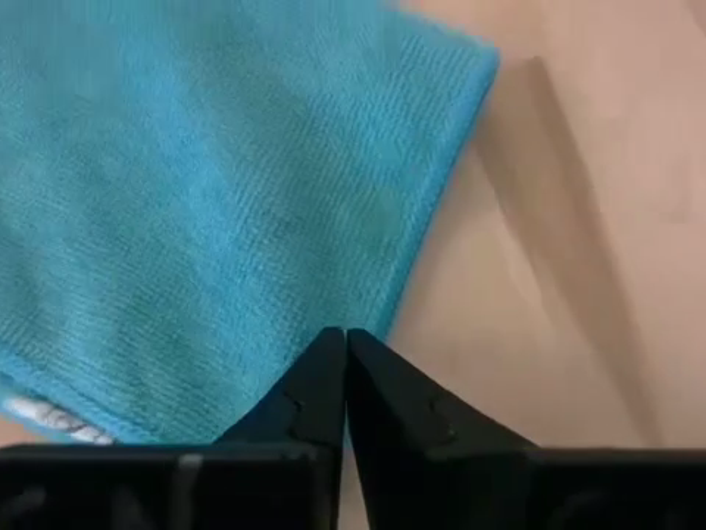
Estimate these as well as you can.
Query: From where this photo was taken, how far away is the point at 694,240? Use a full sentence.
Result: Measured from the camera, the point at 694,240 is 13.7 cm away.
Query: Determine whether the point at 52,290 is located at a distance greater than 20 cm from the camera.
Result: Nope.
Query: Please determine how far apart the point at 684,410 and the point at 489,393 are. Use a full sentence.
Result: The vector from the point at 684,410 to the point at 489,393 has a length of 4.9 cm.
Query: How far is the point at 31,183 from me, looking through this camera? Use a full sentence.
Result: The point at 31,183 appears at a camera distance of 12.4 cm.
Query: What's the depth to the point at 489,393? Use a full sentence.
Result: The distance from the camera to the point at 489,393 is 12.2 cm.
